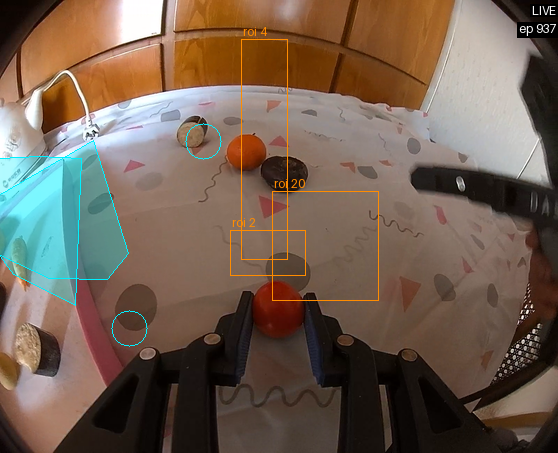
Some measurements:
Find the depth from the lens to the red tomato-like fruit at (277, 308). 10.1cm
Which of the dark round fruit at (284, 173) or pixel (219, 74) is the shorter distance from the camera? the dark round fruit at (284, 173)
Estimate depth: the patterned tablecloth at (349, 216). 18.8cm
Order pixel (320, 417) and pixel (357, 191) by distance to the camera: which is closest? pixel (320, 417)
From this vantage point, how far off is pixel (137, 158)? 19.9cm
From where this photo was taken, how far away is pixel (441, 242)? 18.7cm
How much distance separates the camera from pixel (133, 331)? 9.7cm
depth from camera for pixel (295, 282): 13.7cm
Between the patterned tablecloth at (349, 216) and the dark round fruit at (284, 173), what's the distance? 7.0cm
